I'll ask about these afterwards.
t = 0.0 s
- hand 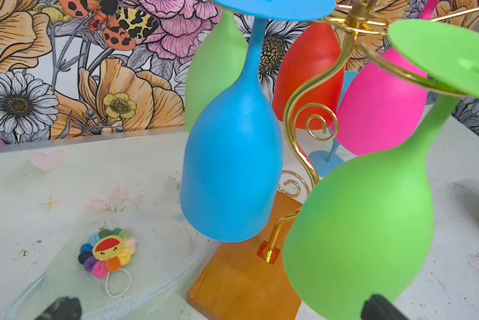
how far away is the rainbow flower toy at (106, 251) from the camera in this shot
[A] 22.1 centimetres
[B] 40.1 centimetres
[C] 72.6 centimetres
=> B
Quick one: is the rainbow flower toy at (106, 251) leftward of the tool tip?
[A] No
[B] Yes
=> B
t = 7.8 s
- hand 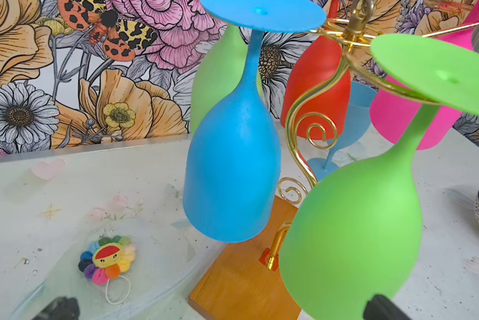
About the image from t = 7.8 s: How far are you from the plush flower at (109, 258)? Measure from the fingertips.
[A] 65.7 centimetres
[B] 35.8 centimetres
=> B
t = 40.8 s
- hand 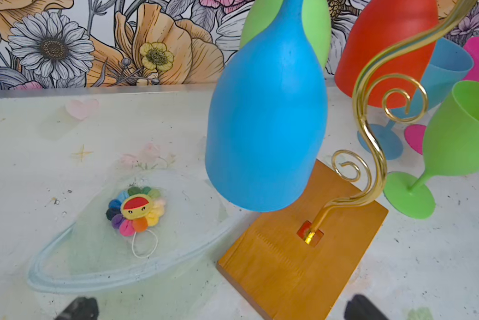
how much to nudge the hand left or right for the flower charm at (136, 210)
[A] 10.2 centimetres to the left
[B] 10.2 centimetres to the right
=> A
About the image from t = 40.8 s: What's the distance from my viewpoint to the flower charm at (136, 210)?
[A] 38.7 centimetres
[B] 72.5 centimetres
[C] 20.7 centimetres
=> A
